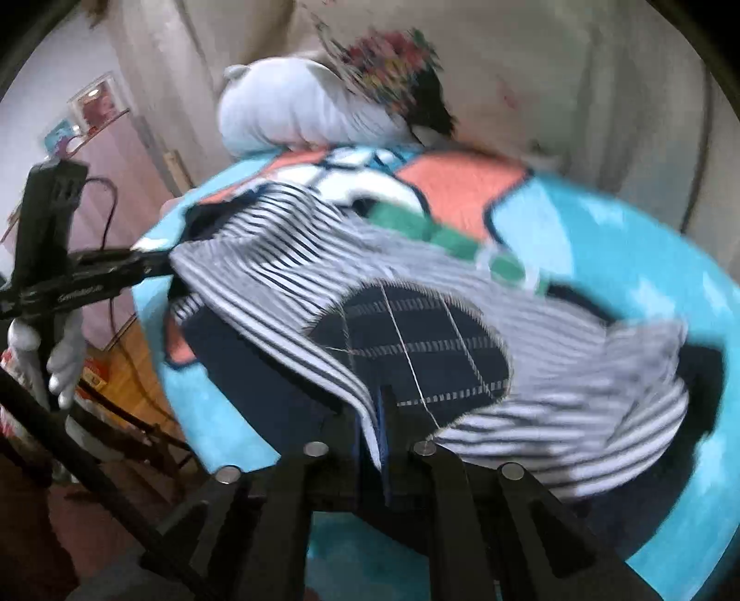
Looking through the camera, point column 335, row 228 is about 0.192 m away.
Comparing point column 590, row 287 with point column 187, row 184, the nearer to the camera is point column 590, row 287.
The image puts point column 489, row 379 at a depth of 0.121 m.
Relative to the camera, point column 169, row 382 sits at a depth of 0.171 m.
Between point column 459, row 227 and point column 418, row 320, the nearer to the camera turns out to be point column 418, row 320.
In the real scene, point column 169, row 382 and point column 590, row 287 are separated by 0.304 m, point to point.
